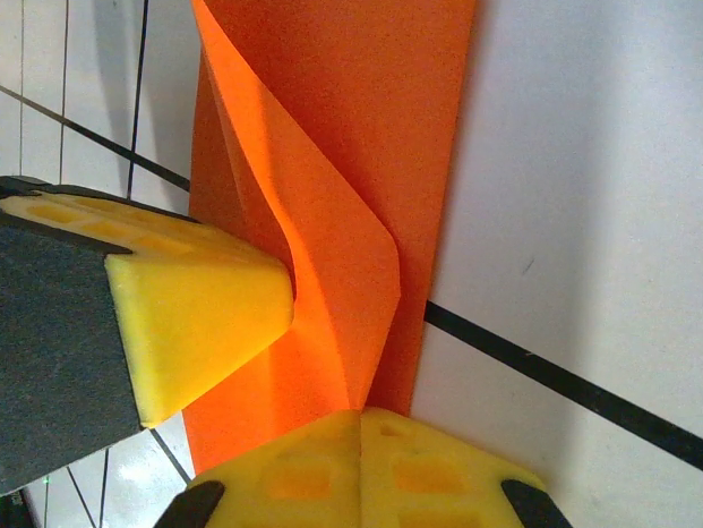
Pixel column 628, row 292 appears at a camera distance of 62 mm.
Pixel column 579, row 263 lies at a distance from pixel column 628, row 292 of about 8 mm.
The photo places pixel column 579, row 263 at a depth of 66 mm.
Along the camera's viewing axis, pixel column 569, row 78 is 65 mm out.
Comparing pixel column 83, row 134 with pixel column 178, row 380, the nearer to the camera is pixel column 178, row 380.
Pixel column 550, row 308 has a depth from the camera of 69 mm.
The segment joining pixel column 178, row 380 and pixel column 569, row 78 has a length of 85 mm.
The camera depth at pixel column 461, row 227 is 79 mm.
